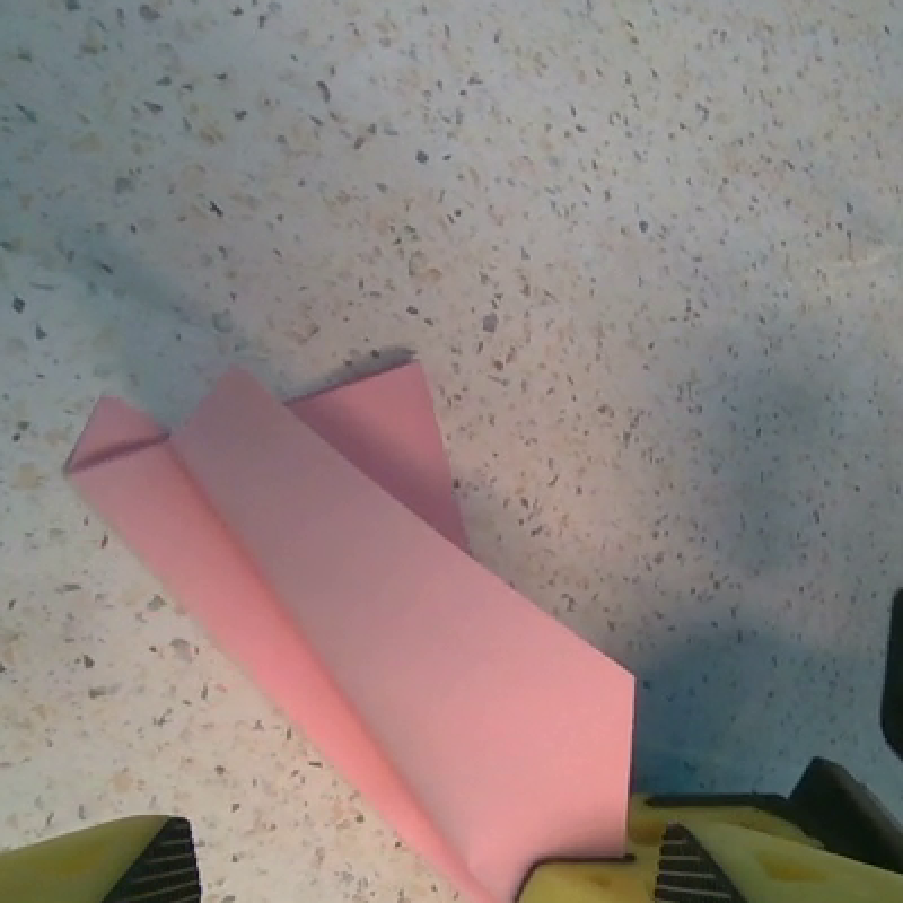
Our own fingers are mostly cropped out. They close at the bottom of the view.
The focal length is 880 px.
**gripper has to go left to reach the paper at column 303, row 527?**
yes

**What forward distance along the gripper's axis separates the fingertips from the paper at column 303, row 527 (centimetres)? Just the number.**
8.1

